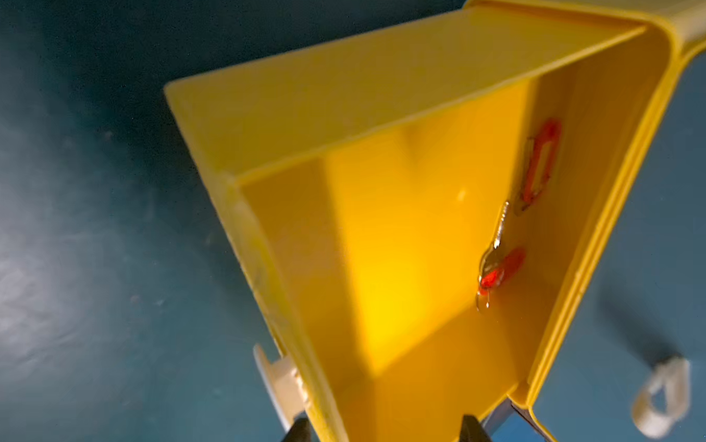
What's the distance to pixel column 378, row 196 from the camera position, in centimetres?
13.9
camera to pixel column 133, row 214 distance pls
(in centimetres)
10.5
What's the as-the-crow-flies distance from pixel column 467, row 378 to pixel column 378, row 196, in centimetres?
12.3
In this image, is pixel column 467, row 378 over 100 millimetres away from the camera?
Yes.
